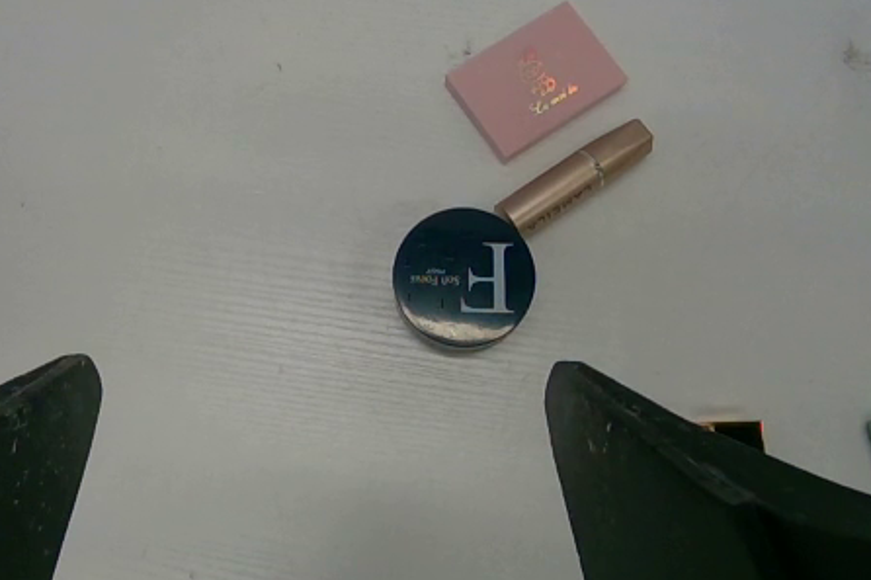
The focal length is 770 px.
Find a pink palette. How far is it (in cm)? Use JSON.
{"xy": [538, 79], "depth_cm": 37.2}
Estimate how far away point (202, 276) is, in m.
0.369
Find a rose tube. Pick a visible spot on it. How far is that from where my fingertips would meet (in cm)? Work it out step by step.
Where the fingertips would meet: at (321, 374), depth ≈ 14.9 cm
Rose tube: at (577, 176), depth ≈ 35.1 cm
Ahead = object depth - fingertip depth = 35.1 - 14.9 = 20.2 cm
Right of the fingertips ≈ 11.0 cm
Down from the fingertips ≈ -6.8 cm
Distance = sqrt(ahead^2 + right^2 + down^2) = sqrt(20.2^2 + 11.0^2 + (-6.8)^2) = 24.0 cm
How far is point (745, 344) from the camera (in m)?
0.348
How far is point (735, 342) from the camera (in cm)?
34.9
